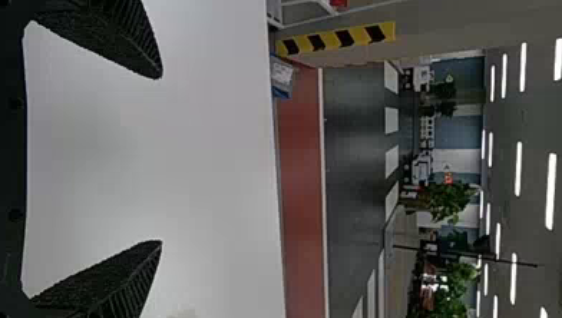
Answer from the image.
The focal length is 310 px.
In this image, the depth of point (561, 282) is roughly 4.47 meters.
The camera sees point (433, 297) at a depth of 10.21 meters.
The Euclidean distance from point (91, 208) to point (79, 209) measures 0.01 meters.
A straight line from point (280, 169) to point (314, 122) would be 0.82 meters long.
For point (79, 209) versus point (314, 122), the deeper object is point (314, 122).
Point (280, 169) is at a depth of 2.28 meters.
